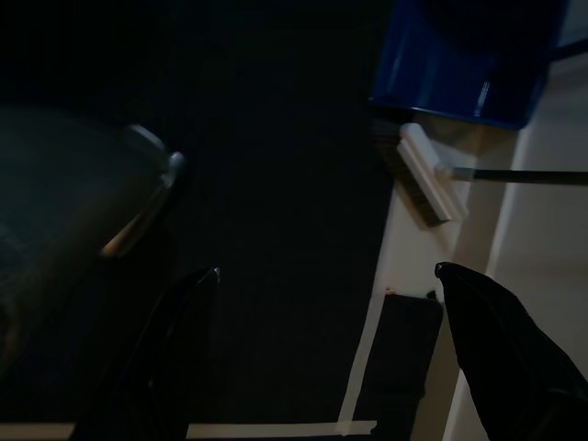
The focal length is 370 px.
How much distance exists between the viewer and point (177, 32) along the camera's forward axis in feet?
1.652

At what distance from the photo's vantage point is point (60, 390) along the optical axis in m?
0.571

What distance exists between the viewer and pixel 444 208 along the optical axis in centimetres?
59.1

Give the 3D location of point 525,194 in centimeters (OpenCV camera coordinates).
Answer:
(36.4, -4.2, 58.1)

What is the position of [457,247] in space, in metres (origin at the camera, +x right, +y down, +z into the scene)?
(0.301, 0.049, 0.683)

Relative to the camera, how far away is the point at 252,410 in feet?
2.133

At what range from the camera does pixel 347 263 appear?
25.19 inches

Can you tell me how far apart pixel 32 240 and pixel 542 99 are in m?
0.671

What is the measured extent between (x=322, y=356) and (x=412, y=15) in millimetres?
582

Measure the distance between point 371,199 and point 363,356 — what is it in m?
0.288

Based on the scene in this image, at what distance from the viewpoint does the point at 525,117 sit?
1.844ft

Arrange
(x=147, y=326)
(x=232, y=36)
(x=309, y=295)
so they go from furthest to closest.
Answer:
(x=309, y=295) > (x=232, y=36) > (x=147, y=326)

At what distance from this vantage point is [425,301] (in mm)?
686

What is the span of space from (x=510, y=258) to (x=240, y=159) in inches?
17.83

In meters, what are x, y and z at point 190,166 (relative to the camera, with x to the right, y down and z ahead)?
(-0.149, -0.079, 0.547)

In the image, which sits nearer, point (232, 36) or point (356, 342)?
point (232, 36)

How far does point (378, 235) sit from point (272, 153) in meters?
0.230

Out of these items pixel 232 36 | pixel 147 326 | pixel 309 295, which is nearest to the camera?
pixel 147 326

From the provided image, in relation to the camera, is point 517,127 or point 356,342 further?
point 356,342

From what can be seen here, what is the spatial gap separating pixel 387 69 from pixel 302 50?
13.9 cm

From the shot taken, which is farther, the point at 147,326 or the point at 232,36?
the point at 232,36

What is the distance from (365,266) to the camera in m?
0.649

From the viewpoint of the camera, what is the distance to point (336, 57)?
560mm
